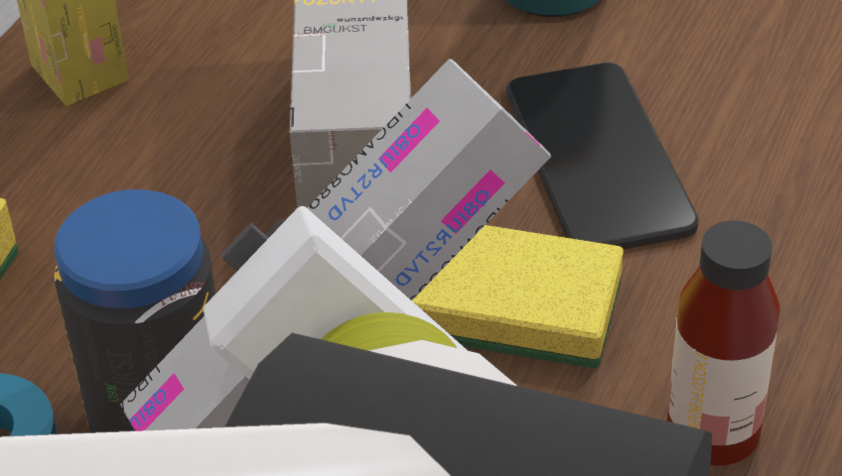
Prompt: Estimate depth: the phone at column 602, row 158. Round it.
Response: 101 cm, roughly.

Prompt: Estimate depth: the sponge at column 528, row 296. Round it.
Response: 91 cm, roughly.

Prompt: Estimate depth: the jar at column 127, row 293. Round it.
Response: 79 cm, roughly.

